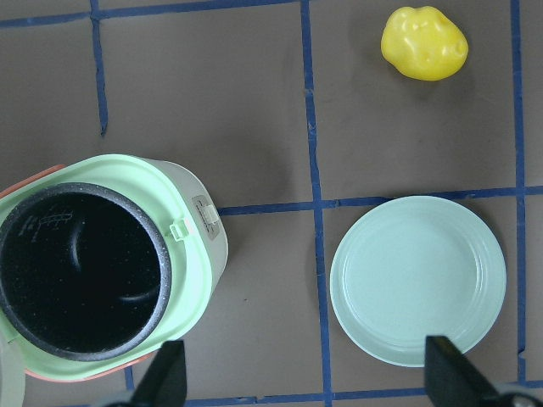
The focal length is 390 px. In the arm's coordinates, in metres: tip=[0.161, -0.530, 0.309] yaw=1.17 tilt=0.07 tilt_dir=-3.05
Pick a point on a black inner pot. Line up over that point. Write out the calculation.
Black inner pot: at (86, 266)
Where the gripper would land: (293, 244)
Error right in the picture ≈ -0.216 m
Error up in the picture ≈ -0.009 m
Picture right, in the arm's axes = (cos(yaw), sin(yaw)) = (cos(1.17), sin(1.17)) = (0.390, 0.921)
Picture up, in the arm's axes = (-sin(yaw), cos(yaw)) = (-0.921, 0.390)
Move = error right · picture right + error up · picture up = -0.216 · (0.390, 0.921) + (-0.009) · (-0.921, 0.390) = (-0.076, -0.202) m
New position = tip + move = (0.161, -0.530) + (-0.076, -0.202) = (0.085, -0.732) m
Distance to move = √((-0.076)² + (-0.202)²) = 0.216 m
Already lined up (within 0.02 m)? 0.216 ≥ 0.02, so no
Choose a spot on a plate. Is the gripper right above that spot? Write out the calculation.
Plate: at (419, 264)
Where the gripper would land: (293, 244)
Error right in the picture ≈ 0.148 m
Error up in the picture ≈ -0.025 m
Picture right, in the arm's axes = (cos(yaw), sin(yaw)) = (cos(1.17), sin(1.17)) = (0.390, 0.921)
Picture up, in the arm's axes = (-sin(yaw), cos(yaw)) = (-0.921, 0.390)
Move = error right · picture right + error up · picture up = 0.148 · (0.390, 0.921) + (-0.025) · (-0.921, 0.390) = (0.081, 0.127) m
New position = tip + move = (0.161, -0.530) + (0.081, 0.127) = (0.242, -0.403) m
Distance to move = √(0.081² + 0.127²) = 0.151 m
Lined up (within 0.02 m)? 0.151 ≥ 0.02, so no
